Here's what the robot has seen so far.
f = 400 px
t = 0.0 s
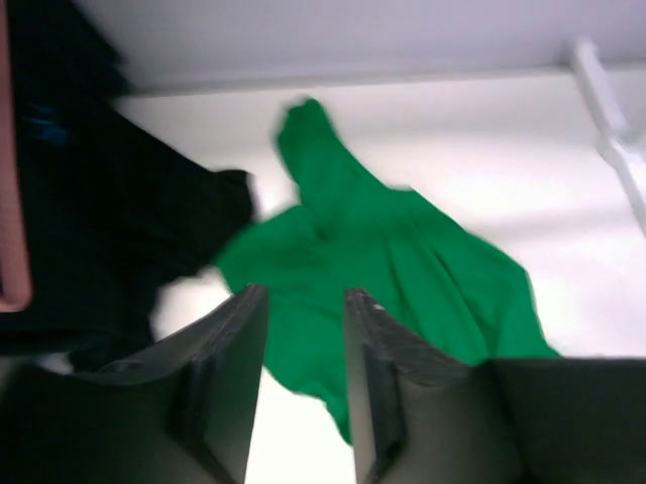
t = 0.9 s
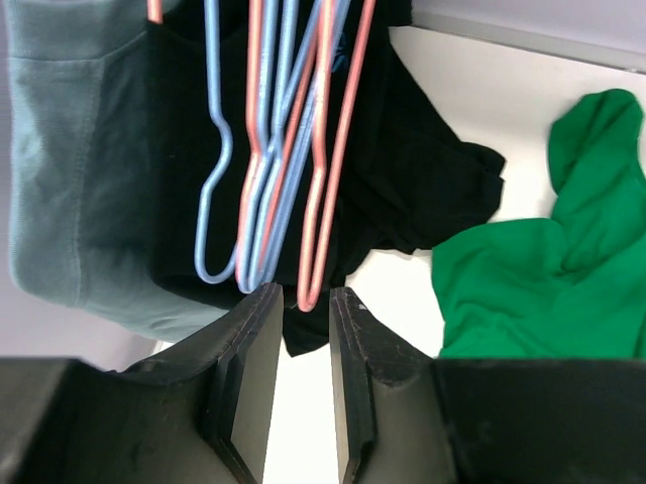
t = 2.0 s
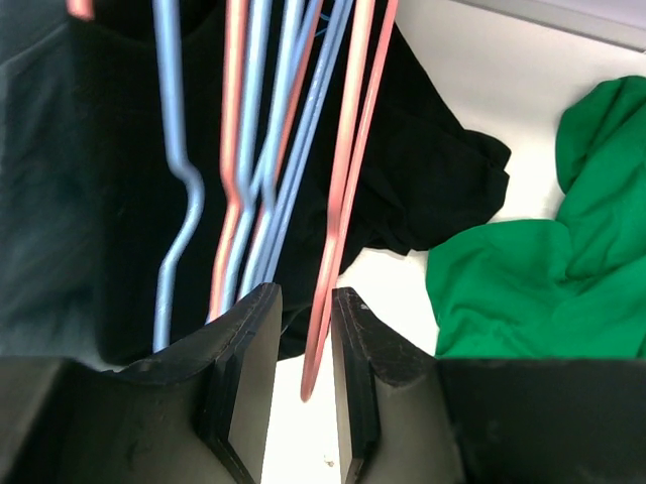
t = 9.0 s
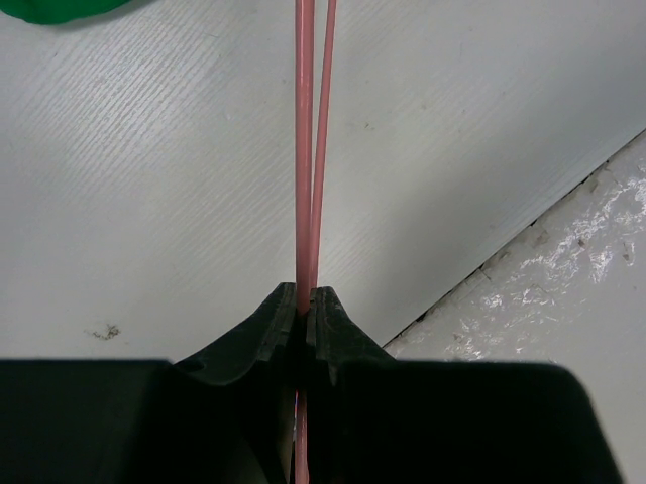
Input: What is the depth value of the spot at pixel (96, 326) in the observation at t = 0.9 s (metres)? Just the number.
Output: 0.510
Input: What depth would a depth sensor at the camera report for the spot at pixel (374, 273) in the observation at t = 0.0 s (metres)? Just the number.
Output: 0.514
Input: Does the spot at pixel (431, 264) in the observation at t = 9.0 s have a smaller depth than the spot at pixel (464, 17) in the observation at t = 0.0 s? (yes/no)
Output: yes
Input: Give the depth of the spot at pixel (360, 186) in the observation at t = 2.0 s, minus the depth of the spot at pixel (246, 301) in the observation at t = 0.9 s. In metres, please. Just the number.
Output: 0.313
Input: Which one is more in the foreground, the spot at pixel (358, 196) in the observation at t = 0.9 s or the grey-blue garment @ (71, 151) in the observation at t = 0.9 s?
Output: grey-blue garment @ (71, 151) in the observation at t = 0.9 s
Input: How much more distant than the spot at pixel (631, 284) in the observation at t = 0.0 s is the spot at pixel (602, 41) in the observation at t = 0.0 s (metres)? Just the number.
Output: 0.086
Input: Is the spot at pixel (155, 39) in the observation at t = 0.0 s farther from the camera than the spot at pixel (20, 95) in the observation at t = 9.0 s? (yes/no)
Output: yes
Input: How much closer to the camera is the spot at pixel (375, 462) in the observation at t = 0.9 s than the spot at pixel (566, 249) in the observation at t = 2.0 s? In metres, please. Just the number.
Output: 0.344
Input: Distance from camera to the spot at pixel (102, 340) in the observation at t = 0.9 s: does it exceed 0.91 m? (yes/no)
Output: no
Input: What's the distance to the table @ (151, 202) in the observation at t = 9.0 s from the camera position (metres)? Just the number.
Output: 0.239
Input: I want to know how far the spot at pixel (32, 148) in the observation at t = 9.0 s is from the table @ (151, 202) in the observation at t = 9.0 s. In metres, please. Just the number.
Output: 0.072
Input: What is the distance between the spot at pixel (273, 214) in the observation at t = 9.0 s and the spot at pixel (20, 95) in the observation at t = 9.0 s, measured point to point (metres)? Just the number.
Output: 0.154
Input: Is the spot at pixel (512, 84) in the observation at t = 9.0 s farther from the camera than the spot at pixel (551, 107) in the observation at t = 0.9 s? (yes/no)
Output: no
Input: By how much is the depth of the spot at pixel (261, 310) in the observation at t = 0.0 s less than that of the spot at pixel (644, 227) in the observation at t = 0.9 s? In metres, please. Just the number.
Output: 0.269
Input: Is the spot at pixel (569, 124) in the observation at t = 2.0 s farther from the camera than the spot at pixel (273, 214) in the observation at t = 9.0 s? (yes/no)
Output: yes
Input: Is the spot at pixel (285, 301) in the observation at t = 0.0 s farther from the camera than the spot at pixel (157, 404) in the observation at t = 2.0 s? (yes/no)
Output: yes
